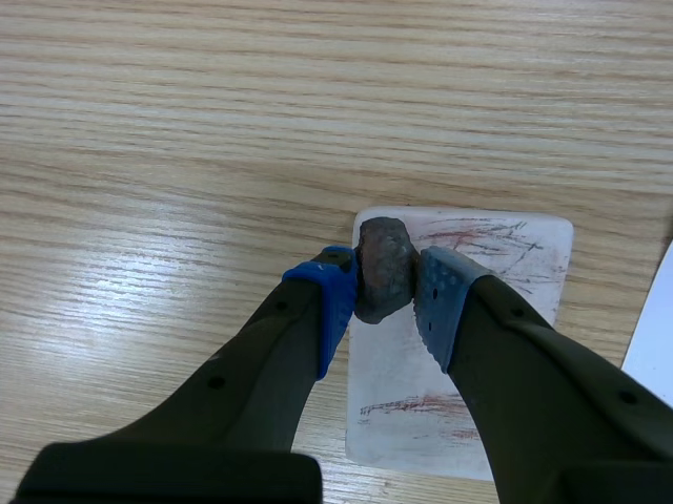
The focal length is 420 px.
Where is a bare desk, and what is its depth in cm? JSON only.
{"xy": [210, 125], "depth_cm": 12.1}
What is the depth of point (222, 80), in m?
0.12
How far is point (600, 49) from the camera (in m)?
0.10
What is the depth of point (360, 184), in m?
0.12
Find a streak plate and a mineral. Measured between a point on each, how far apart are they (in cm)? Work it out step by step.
Streak plate: pixel (495, 263), depth ≈ 11.8 cm
Mineral: pixel (384, 263), depth ≈ 13.3 cm
Difference in the image plane ≈ 3.0 cm
Depth difference = 13.3 - 11.8 = 1.5 cm
Straight-line distance = sqrt(difference in the image plane^2 + depth difference^2) = sqrt(3.0^2 + 1.5^2) = 3.4 cm
